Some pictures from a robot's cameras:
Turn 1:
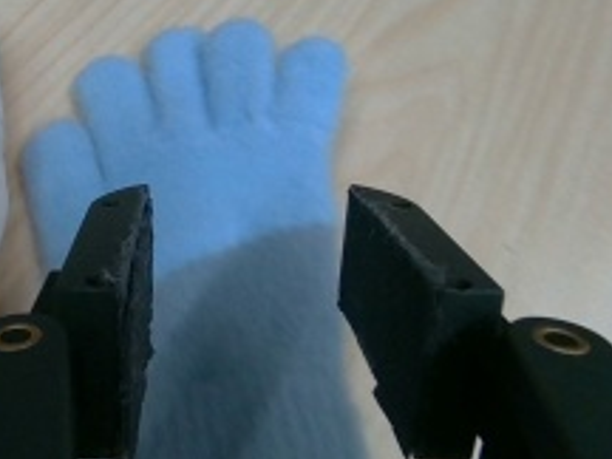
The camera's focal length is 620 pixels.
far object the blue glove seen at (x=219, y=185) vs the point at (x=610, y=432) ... The blue glove seen at (x=219, y=185)
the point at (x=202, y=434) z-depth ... 13.1cm
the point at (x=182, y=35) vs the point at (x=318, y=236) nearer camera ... The point at (x=318, y=236)
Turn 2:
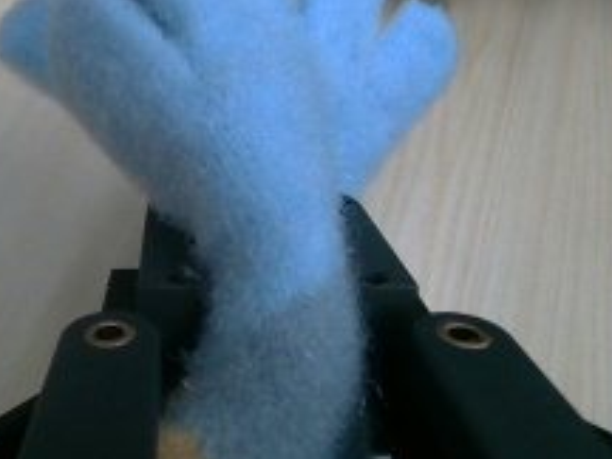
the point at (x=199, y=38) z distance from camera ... 10.4cm
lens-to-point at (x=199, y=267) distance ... 8.9cm
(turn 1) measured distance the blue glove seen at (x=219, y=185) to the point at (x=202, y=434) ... 5.8cm
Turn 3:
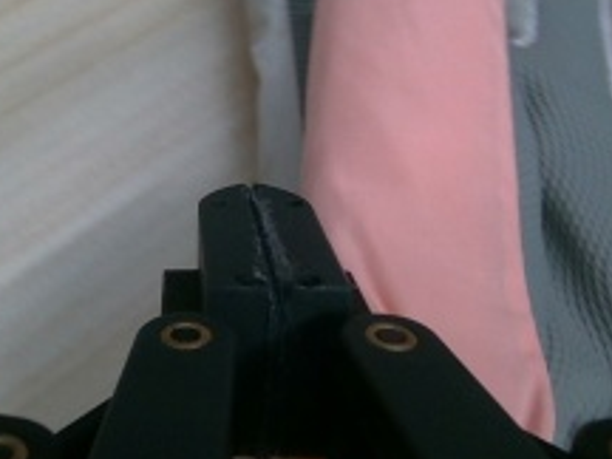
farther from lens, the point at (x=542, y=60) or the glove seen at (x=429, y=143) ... The point at (x=542, y=60)
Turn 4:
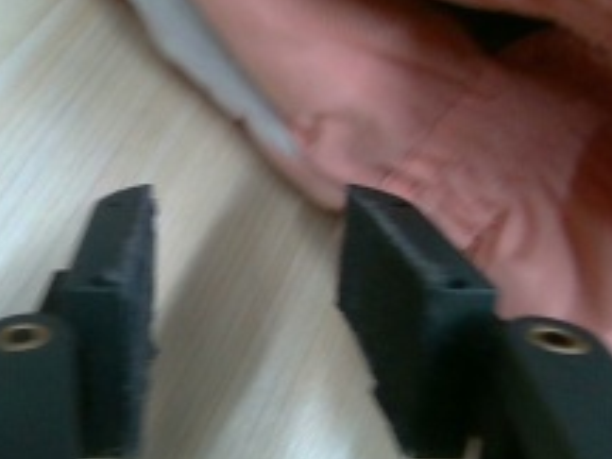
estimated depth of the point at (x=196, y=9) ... 13.5cm
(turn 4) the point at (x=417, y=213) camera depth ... 9.7cm
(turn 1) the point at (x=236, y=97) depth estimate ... 16.4cm
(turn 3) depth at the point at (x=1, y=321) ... 12.2cm
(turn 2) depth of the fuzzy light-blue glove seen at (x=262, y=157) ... 9.1cm
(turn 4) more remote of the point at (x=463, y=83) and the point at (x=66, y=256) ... The point at (x=463, y=83)
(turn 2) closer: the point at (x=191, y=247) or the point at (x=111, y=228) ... The point at (x=191, y=247)
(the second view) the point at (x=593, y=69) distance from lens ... 27.2cm
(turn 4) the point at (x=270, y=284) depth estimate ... 13.9cm
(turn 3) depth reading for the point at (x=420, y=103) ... 12.8cm
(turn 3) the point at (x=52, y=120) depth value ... 13.7cm
